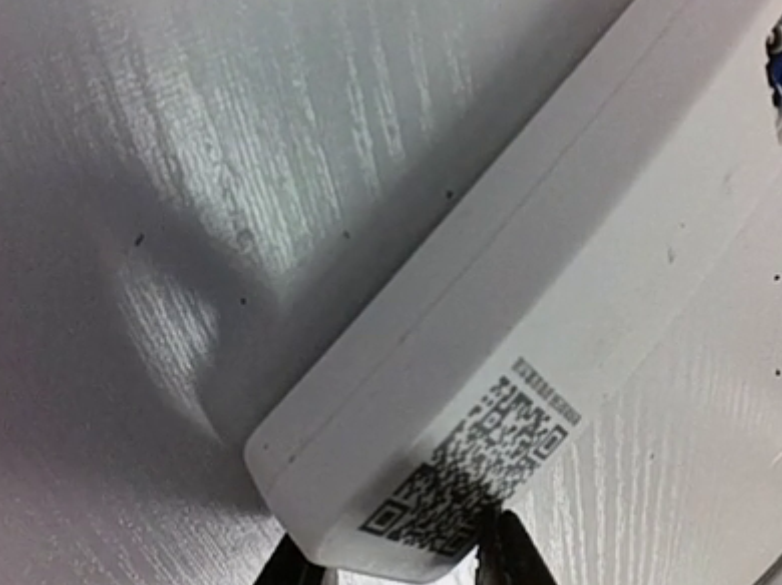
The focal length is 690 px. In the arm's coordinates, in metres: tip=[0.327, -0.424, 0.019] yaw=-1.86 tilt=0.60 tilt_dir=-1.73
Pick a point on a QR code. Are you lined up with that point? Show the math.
QR code: at (516, 425)
Where the gripper would land, going straight down: (399, 547)
Gap right in the picture: about 0.011 m
Gap up in the picture: about 0.026 m
Picture right, in the arm's axes = (cos(yaw), sin(yaw)) = (cos(-1.86), sin(-1.86)) = (-0.285, -0.958)
Picture up, in the arm's axes = (-sin(yaw), cos(yaw)) = (0.958, -0.285)
Move = gap right * picture right + gap up * picture up = 0.011 * (-0.285, -0.958) + 0.026 * (0.958, -0.285) = (0.022, -0.018) m
Target = tip + move = (0.327, -0.424) + (0.022, -0.018) = (0.349, -0.442) m
Distance to move = sqrt(0.022^2 + (-0.018)^2) = 0.028 m
Lined up (within 0.02 m)? 0.028 >= 0.02, so no
